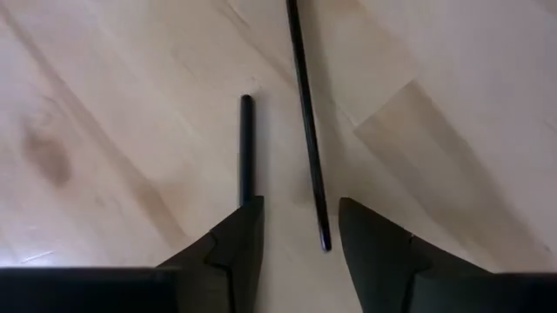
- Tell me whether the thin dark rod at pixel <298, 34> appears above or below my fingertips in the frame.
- above
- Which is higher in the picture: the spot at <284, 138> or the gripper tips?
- the spot at <284, 138>
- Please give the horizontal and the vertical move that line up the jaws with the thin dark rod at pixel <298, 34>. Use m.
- 0.002 meters to the left, 0.064 meters up
